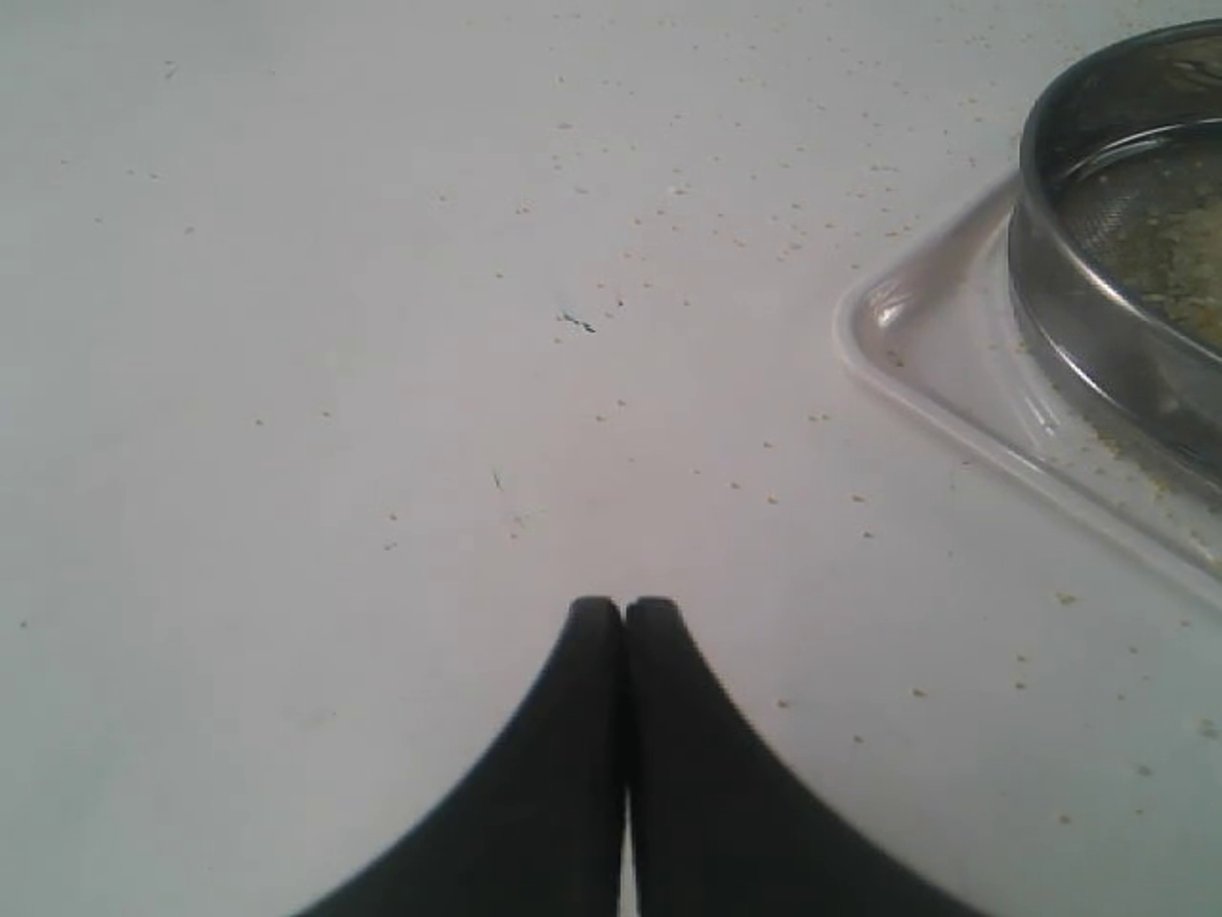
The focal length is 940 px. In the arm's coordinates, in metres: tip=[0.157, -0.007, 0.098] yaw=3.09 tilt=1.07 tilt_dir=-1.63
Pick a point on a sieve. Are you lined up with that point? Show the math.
Sieve: at (1117, 211)
Going straight down, the gripper lands at: (607, 894)
Offset right in the image ~ 0.178 m
Offset up in the image ~ 0.216 m
Image right, in the arm's axes = (cos(yaw), sin(yaw)) = (cos(3.09), sin(3.09)) = (-0.999, 0.052)
Image up, in the arm's axes = (-sin(yaw), cos(yaw)) = (-0.052, -0.999)
Move = offset right * image right + offset up * image up = 0.178 * (-0.999, 0.052) + 0.216 * (-0.052, -0.999) = (-0.189, -0.207) m
New position = tip + move = (0.157, -0.007) + (-0.189, -0.207) = (-0.032, -0.214) m
Length of the move = sqrt((-0.189)**2 + (-0.207)**2) = 0.280 m
Lined up (within 0.02 m)? 0.280 >= 0.02, so no
